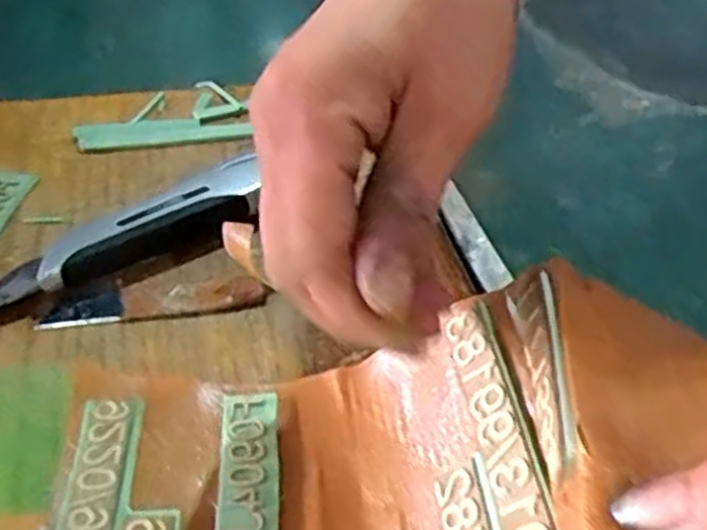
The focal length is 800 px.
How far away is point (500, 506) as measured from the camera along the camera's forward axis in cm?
22.7

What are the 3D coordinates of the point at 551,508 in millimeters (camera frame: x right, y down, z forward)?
(53, 65, 216)

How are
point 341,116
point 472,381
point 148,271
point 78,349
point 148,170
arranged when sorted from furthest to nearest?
point 148,170 > point 148,271 > point 78,349 > point 472,381 > point 341,116

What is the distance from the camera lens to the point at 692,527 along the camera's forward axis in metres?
0.179

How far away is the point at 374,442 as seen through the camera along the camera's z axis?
0.275 meters

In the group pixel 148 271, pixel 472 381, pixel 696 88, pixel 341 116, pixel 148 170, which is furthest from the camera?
pixel 696 88

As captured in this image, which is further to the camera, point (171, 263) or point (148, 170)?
point (148, 170)

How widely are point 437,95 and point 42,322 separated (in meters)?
0.206

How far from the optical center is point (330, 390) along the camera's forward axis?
0.295 meters

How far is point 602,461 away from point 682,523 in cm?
2.3

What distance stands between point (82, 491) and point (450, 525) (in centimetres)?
12.1

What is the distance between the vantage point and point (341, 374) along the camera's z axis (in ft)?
0.973

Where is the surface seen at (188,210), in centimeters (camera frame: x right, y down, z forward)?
(-7.5, -2.5, 36.2)

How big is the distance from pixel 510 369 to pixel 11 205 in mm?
262

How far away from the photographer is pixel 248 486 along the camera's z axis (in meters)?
0.267

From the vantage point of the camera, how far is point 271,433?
28.3cm

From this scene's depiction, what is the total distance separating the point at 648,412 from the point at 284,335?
6.23 inches

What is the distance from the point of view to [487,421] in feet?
0.794

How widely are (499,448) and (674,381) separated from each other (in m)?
0.052

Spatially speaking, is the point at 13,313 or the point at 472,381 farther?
the point at 13,313

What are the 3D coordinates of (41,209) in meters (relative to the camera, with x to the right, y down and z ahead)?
(-0.152, -0.027, 0.385)

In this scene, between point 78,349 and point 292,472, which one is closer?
point 292,472

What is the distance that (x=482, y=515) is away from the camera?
0.753 feet
